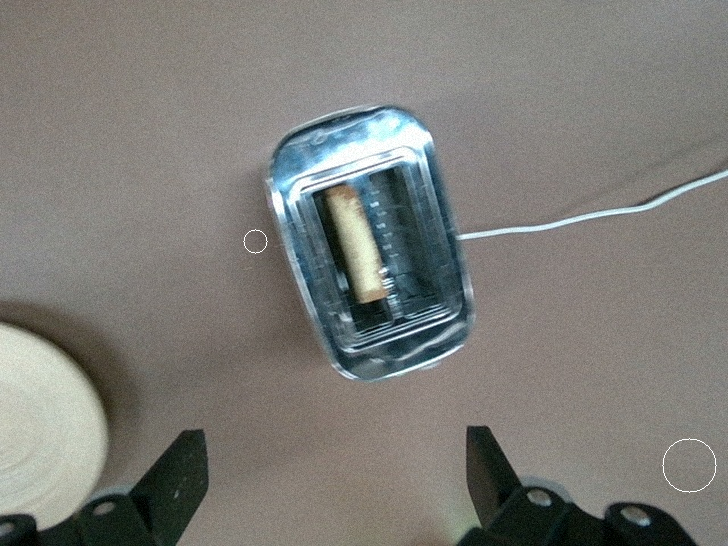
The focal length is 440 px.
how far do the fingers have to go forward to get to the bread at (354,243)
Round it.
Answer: 23 centimetres
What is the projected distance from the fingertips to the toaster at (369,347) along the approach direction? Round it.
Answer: 25 centimetres
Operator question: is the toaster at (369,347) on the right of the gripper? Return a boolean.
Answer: True
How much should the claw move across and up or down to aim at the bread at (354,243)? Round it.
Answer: Right by 0 centimetres, up by 6 centimetres
